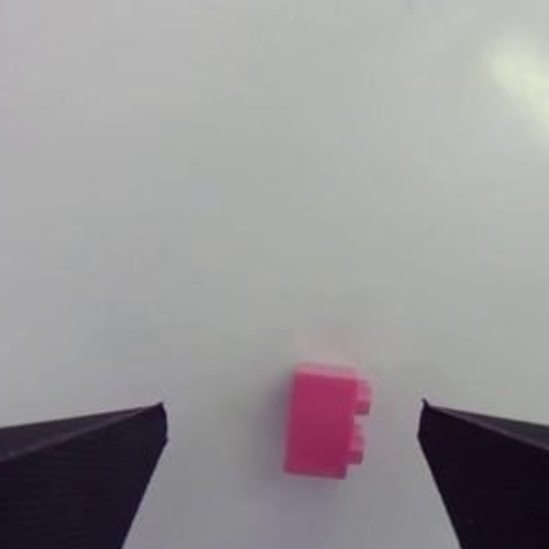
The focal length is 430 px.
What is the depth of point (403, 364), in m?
0.15
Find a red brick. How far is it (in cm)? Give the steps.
Pixel: (325, 420)
Opposite edges: (288, 417), (360, 424)
Size in pixels = √((360 − 288)² + (424 − 417)²) = 72 px
True size ≈ 2.2 cm
Distance from the camera = focal length × true size ÷ size in pixels = 430 × 2.2 ÷ 72 = 13.1 cm
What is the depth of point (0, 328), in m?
0.17
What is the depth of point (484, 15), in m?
0.15
